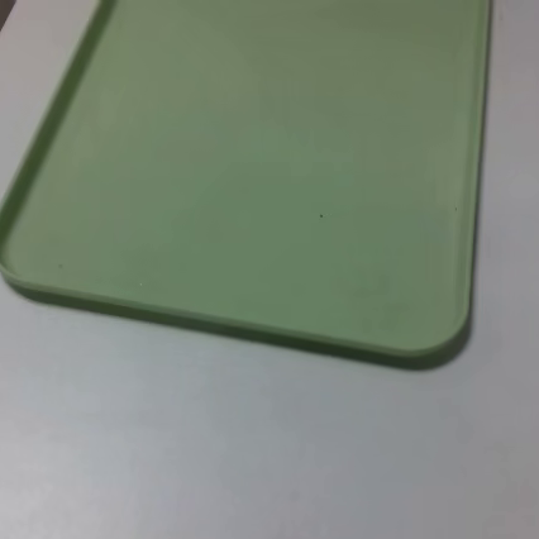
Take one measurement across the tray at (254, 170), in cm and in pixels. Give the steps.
Real size: about 25.7 cm
Edges: (29, 151), (477, 181)
Size in pixels = sqrt((477 - 29)^2 + (181 - 151)^2) = 449 px
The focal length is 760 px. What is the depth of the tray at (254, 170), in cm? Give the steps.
Distance = focal length * real size / size in pixels = 760 * 25.7 / 449 = 43.5 cm
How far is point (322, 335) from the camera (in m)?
0.38
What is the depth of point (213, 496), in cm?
34.1
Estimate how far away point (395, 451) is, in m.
0.35
